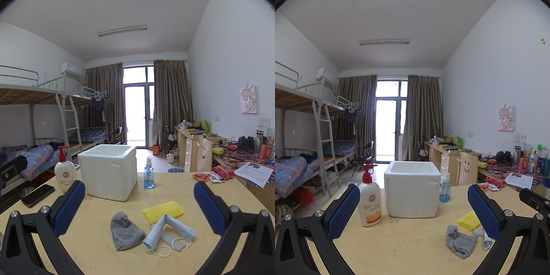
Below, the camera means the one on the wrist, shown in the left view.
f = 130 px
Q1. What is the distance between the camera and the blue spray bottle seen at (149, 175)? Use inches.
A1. From the lens, the blue spray bottle seen at (149, 175) is about 18.6 in away.

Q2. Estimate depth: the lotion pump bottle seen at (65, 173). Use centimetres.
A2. From the viewpoint of this photo, the lotion pump bottle seen at (65, 173) is 37.1 cm away.

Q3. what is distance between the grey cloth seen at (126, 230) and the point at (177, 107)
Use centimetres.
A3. A string stretched from the grey cloth seen at (126, 230) to the point at (177, 107) would measure 357.7 cm.

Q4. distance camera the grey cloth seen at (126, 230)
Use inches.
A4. Looking through the camera, the grey cloth seen at (126, 230) is about 9.6 in away.

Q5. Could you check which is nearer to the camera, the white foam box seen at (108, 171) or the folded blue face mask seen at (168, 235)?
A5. Of the folded blue face mask seen at (168, 235) and the white foam box seen at (108, 171), the one nearer the lens is the folded blue face mask.

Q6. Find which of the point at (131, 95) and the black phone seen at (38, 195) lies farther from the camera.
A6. Measured from the camera, the farther of the point at (131, 95) and the black phone seen at (38, 195) is the point at (131, 95).

